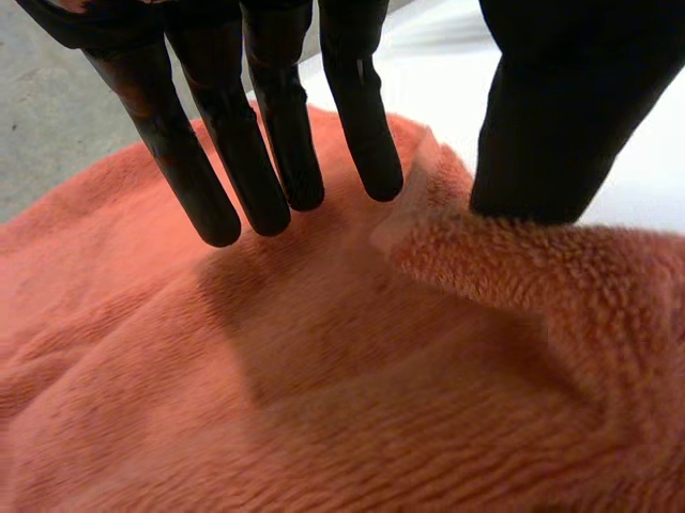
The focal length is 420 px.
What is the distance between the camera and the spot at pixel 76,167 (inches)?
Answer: 23.0in
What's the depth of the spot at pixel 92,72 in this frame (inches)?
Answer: 21.9in
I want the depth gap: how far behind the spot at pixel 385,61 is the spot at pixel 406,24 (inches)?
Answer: 4.9in
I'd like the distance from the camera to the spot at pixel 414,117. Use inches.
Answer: 10.8in
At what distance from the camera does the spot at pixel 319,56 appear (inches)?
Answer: 25.8in
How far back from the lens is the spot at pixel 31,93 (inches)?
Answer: 21.1in
